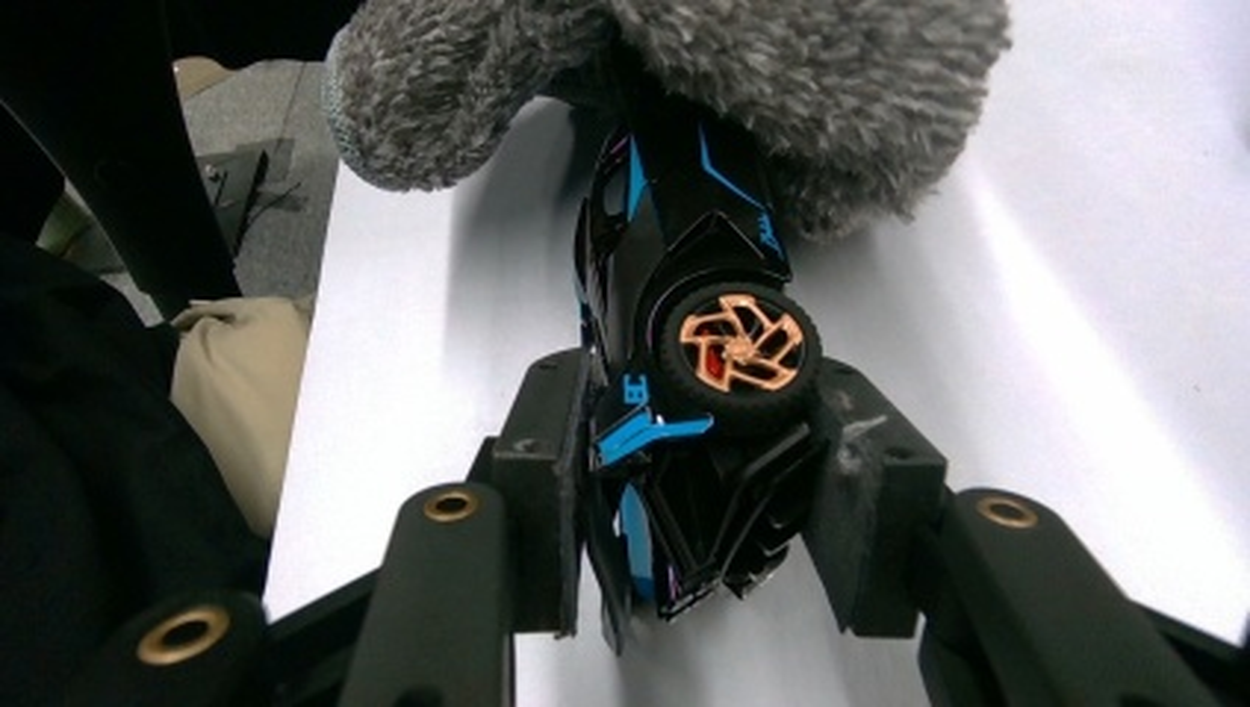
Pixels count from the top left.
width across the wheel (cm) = 1.9
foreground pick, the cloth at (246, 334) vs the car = car
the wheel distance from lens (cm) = 7.8
